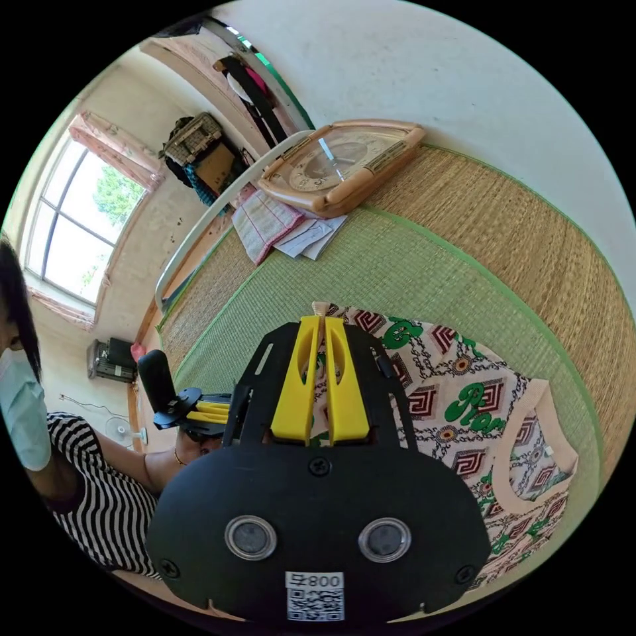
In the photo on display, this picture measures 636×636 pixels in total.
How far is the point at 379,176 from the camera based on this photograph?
0.853 ft

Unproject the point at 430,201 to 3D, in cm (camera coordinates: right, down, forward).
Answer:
(19.1, -21.2, 24.8)

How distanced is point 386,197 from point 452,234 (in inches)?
5.81

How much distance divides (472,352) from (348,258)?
22.4 centimetres

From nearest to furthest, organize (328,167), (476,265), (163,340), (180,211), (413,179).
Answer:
(476,265)
(413,179)
(328,167)
(163,340)
(180,211)

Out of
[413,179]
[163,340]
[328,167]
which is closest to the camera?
[413,179]

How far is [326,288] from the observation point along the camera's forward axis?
293 mm

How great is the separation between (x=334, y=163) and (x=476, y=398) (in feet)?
1.72

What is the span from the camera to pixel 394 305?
236mm

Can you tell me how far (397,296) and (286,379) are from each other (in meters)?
0.21

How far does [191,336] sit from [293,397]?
0.51 m

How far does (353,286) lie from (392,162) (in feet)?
0.85

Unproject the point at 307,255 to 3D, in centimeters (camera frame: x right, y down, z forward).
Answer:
(-2.3, -12.6, 32.6)

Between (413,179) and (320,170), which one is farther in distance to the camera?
(320,170)

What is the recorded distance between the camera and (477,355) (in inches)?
6.53

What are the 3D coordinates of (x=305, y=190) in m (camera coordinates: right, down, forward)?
(-0.032, -0.292, 0.346)

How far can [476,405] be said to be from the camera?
154 mm

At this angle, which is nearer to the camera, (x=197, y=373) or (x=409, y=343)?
(x=409, y=343)

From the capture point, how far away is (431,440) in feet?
0.54

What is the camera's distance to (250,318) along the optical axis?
1.158ft

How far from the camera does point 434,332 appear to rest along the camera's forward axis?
197 millimetres

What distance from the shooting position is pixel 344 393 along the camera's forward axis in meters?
0.07

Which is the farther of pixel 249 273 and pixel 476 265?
pixel 249 273
